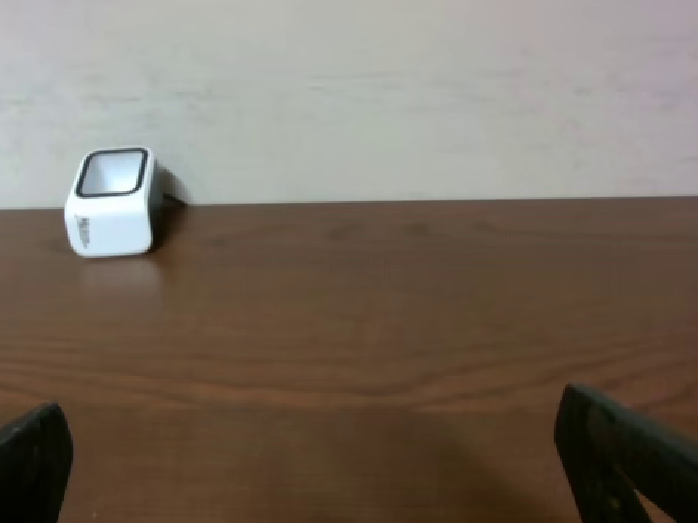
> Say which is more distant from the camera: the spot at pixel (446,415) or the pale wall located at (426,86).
the pale wall located at (426,86)
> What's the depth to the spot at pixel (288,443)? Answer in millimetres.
roughly 289 mm
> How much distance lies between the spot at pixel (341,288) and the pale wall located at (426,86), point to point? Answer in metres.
roughly 0.257 m
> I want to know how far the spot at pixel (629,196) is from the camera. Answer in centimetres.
roughly 60.4 cm
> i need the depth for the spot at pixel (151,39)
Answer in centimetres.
roughly 51.1 cm
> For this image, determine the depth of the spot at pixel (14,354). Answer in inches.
roughly 13.9 in
